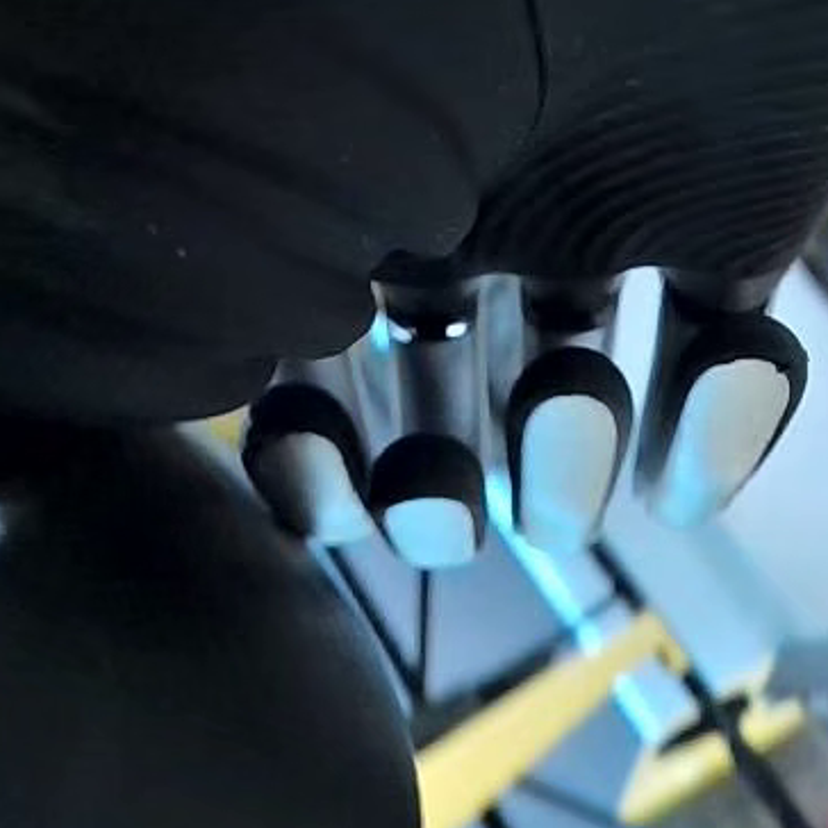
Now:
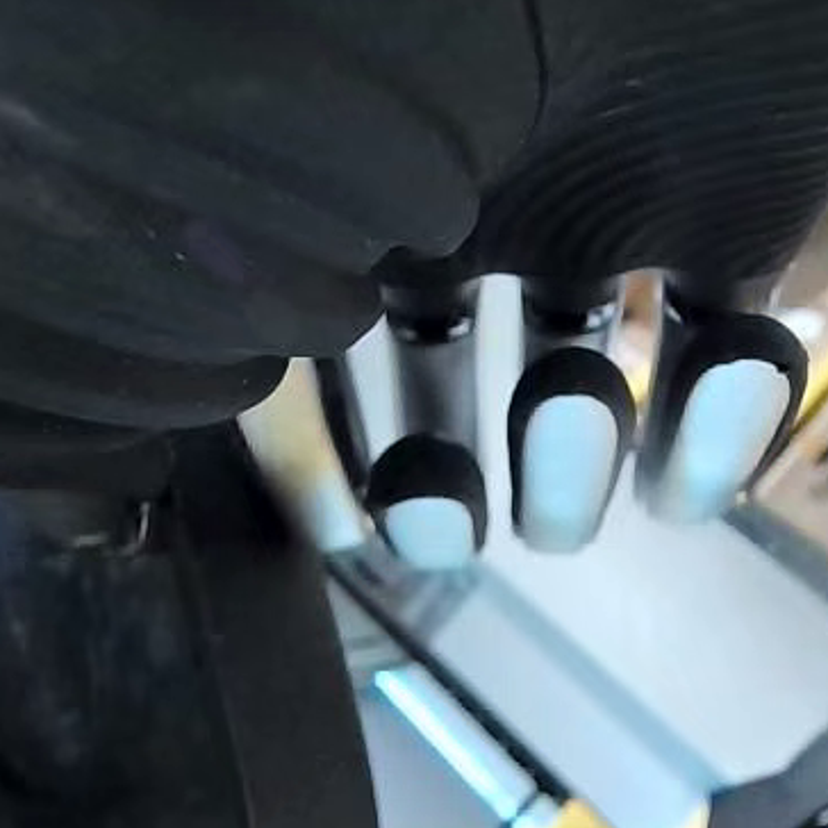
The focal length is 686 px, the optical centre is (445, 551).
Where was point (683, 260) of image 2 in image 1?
on the gripper
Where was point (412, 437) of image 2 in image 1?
moved
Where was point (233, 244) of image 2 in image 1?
on the gripper
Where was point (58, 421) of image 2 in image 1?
on the gripper
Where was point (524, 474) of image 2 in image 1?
on the gripper
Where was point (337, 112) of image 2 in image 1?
on the gripper
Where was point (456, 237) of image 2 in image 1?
on the gripper
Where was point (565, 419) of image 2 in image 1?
moved
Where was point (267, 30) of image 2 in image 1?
on the gripper
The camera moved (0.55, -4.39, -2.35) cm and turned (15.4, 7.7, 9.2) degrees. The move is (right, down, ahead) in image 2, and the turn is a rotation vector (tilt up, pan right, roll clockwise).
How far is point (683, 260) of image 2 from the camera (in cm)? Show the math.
Same point in image 1: it moves with the camera, so can't triangulate
Depth ≈ 8.1 cm
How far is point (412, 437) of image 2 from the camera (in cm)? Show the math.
Same point in image 1: it moved, so can't triangulate
Depth ≈ 11.2 cm
